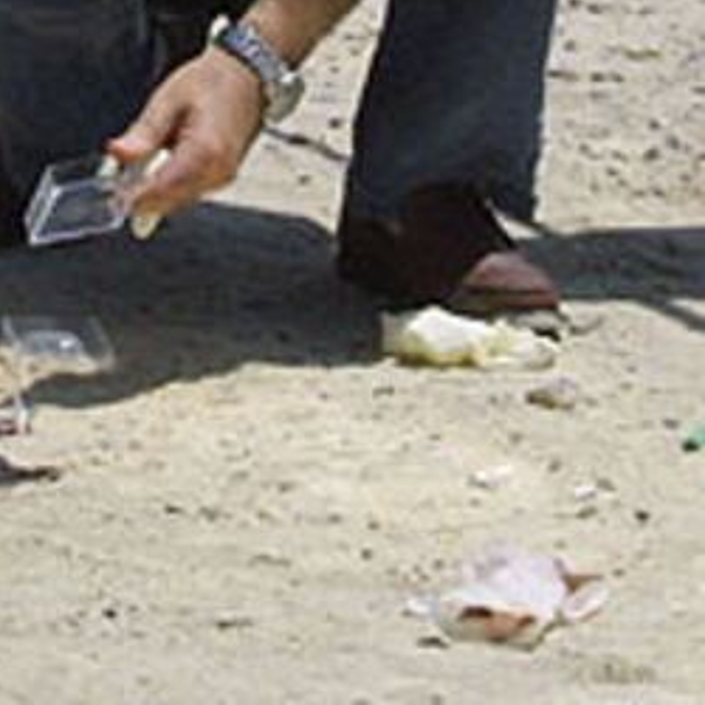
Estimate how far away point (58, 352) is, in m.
9.613
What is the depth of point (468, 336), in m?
9.578
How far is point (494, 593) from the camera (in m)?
8.219
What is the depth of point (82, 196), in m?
9.305
